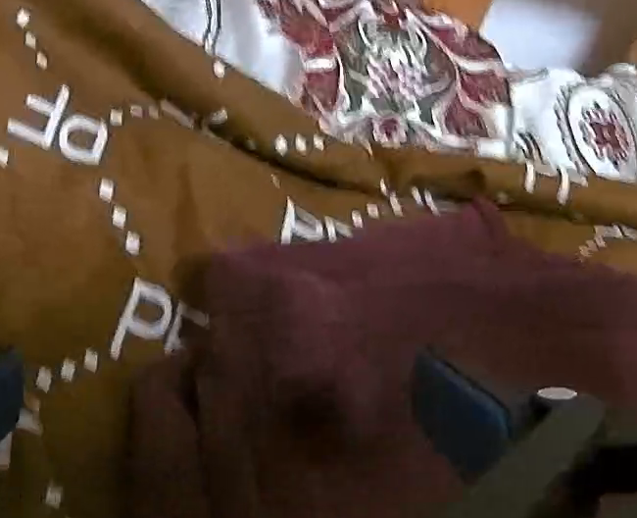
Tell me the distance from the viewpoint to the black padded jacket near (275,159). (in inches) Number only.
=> No black padded jacket in view
